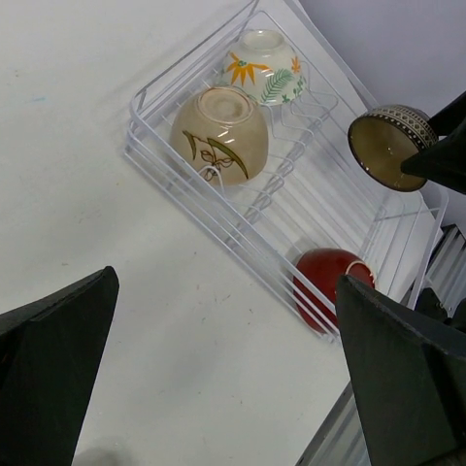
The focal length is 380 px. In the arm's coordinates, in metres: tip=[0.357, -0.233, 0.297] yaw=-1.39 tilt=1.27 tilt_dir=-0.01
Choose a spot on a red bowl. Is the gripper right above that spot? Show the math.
Red bowl: pixel (322, 266)
Spot straight below the gripper: (90, 332)
Offset right in the picture ~ 0.257 m
Offset up in the picture ~ 0.092 m
Picture right, in the arm's axes = (cos(yaw), sin(yaw)) = (cos(-1.39), sin(-1.39)) = (0.180, -0.984)
Picture up, in the arm's axes = (-sin(yaw), cos(yaw)) = (0.984, 0.180)
Move = offset right * picture right + offset up * picture up = 0.257 * (0.180, -0.984) + 0.092 * (0.984, 0.180) = (0.137, -0.236) m
Goal = tip + move = (0.357, -0.233) + (0.137, -0.236) = (0.494, -0.469) m
Distance to move = sqrt(0.137**2 + (-0.236)**2) = 0.273 m
Lined up (within 0.02 m)? 0.273 >= 0.02, so no
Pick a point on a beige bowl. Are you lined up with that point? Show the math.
Beige bowl: pixel (218, 135)
Spot straight below the gripper: (90, 332)
Offset right in the picture ~ 0.078 m
Offset up in the picture ~ 0.192 m
Picture right, in the arm's axes = (cos(yaw), sin(yaw)) = (cos(-1.39), sin(-1.39)) = (0.180, -0.984)
Picture up, in the arm's axes = (-sin(yaw), cos(yaw)) = (0.984, 0.180)
Move = offset right * picture right + offset up * picture up = 0.078 * (0.180, -0.984) + 0.192 * (0.984, 0.180) = (0.203, -0.042) m
Goal = tip + move = (0.357, -0.233) + (0.203, -0.042) = (0.560, -0.275) m
Distance to move = sqrt(0.203**2 + (-0.042)**2) = 0.207 m
Lined up (within 0.02 m)? 0.207 >= 0.02, so no
